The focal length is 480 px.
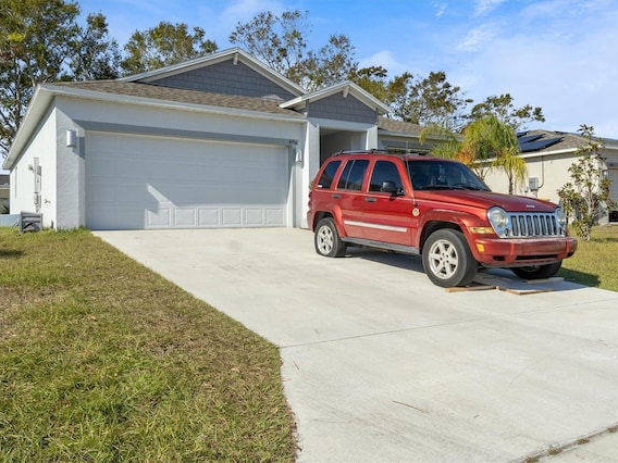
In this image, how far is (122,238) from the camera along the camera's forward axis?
1139cm

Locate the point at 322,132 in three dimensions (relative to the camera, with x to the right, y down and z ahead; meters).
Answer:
(0.49, -3.55, 17.09)

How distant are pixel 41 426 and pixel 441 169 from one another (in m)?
6.78

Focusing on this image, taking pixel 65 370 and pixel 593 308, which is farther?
pixel 593 308

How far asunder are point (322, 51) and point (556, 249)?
101ft

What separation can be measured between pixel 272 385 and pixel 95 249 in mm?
7307

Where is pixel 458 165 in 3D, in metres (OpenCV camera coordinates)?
(2.58, -1.13, 8.24)

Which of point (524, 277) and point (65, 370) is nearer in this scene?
point (65, 370)

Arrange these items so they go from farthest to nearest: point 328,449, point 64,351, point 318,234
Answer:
point 318,234
point 64,351
point 328,449

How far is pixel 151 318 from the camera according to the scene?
4887 mm

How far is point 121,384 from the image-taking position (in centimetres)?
329

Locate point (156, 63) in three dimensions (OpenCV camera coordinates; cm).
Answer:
(-1082, -1191, 3393)

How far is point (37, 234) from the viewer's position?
478 inches

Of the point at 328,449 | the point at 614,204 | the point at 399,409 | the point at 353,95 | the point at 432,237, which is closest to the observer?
the point at 328,449

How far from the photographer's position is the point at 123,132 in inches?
512

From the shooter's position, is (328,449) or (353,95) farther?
(353,95)

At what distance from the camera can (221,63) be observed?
18.8 metres

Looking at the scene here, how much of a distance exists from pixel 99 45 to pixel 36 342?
33.8 metres

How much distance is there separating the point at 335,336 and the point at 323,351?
44 cm

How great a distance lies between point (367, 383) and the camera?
3630 mm

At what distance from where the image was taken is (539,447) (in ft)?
9.24

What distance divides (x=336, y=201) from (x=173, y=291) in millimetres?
3901

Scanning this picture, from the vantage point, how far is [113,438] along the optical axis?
2673 millimetres
